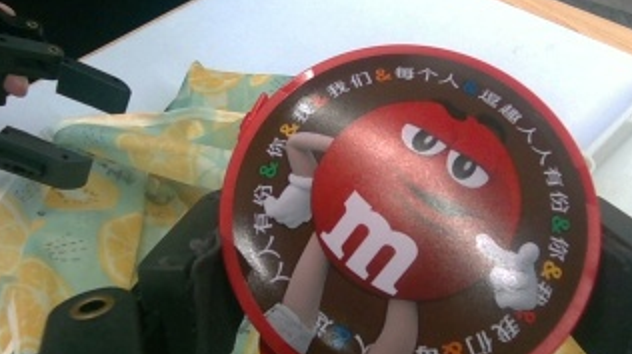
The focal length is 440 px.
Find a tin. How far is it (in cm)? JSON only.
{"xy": [409, 223], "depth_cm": 7.4}
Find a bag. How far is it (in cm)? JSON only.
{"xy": [65, 239], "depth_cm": 21.4}
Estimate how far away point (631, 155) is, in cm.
28.3
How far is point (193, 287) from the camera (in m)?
0.067
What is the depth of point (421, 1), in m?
0.408
